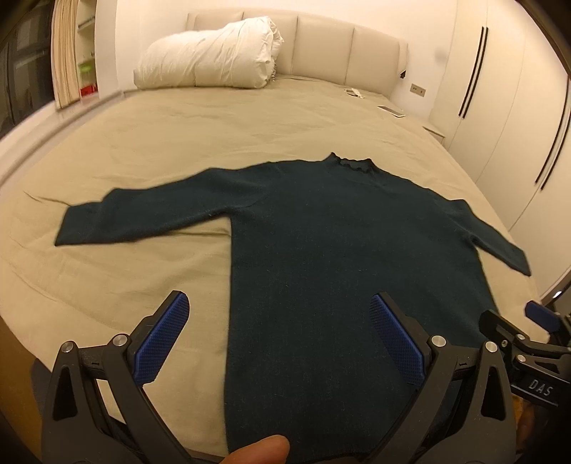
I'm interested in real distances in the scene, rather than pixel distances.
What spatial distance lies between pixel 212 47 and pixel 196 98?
35.2cm

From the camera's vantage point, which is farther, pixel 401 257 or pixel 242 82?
pixel 242 82

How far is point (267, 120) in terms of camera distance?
678 mm

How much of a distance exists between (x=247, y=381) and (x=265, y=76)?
129.2 centimetres

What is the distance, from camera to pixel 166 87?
0.992m

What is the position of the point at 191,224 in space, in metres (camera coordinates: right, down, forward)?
(-0.135, -0.011, 0.323)

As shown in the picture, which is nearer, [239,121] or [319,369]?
[319,369]

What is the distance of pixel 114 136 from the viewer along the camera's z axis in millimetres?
554

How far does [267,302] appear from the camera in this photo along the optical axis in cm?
24.6

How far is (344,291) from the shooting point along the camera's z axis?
26.3 cm

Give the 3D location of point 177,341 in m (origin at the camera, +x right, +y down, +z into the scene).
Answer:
(-0.112, 0.122, 0.206)

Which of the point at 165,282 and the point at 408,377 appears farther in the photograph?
the point at 165,282

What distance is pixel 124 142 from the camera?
52.6 cm

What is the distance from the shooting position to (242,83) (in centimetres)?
98.7

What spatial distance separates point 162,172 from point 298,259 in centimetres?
35.4

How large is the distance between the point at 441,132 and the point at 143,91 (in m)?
2.452

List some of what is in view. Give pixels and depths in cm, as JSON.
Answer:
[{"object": "dark teal long-sleeved sweater", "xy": [321, 250], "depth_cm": 30.4}]

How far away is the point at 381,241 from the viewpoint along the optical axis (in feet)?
1.064
